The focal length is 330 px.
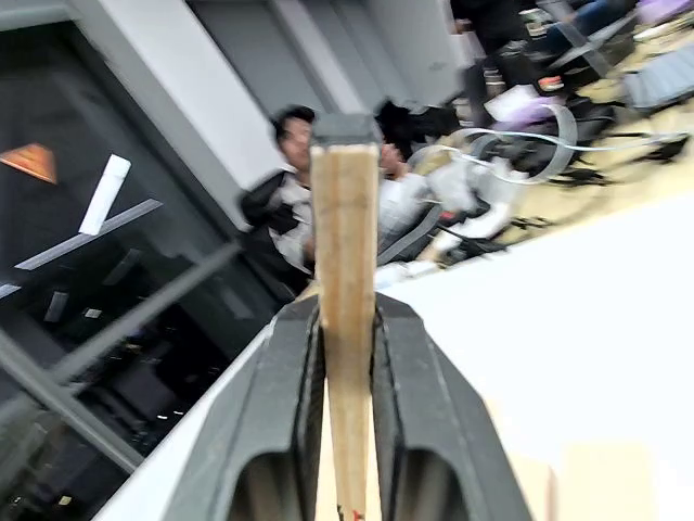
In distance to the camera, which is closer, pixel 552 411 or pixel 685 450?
pixel 685 450

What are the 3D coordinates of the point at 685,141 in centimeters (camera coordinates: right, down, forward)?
(38.8, -15.9, 36.8)

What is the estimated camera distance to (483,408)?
6.1 cm

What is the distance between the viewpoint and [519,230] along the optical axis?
1.419 feet

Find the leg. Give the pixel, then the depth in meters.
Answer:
[345, 315], 0.079 meters

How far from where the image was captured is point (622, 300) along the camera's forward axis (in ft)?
0.835

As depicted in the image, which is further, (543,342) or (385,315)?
(543,342)

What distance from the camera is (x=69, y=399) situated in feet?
3.892

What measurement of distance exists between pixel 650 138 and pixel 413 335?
578 mm

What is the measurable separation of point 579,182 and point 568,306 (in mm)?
281

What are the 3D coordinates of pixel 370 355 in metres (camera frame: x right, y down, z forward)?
(0.006, 0.019, 0.084)

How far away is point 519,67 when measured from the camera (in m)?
0.886

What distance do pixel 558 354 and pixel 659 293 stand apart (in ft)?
0.273

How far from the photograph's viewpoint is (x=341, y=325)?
0.080 metres

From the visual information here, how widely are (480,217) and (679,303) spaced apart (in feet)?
0.977

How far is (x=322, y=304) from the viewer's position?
7.9cm

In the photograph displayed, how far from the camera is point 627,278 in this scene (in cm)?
26.8

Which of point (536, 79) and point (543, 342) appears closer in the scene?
point (543, 342)
